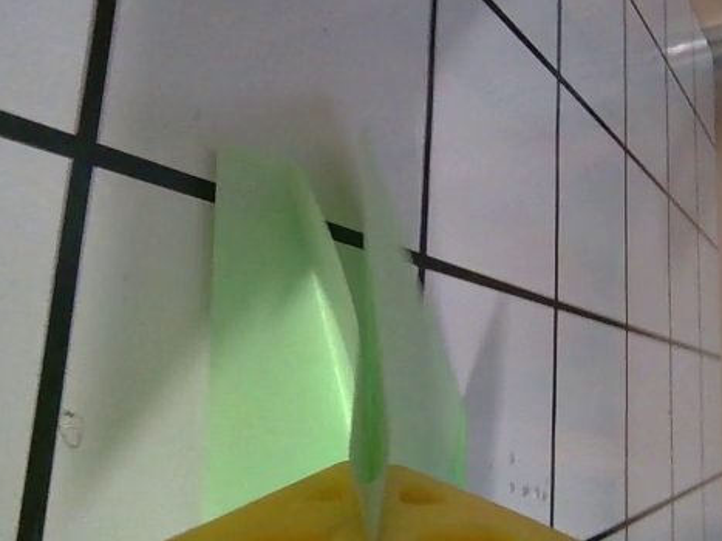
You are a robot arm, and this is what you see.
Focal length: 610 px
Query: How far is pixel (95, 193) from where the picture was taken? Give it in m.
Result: About 0.099 meters.
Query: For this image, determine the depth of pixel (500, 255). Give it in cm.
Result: 21.3 centimeters.
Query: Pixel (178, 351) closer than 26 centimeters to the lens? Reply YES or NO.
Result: YES
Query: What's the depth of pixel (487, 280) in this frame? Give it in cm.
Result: Close to 20.5 centimeters.
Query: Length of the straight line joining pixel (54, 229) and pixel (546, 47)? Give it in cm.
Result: Somewhere around 22.3 centimeters.
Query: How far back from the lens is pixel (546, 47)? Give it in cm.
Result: Its depth is about 25.7 centimeters.
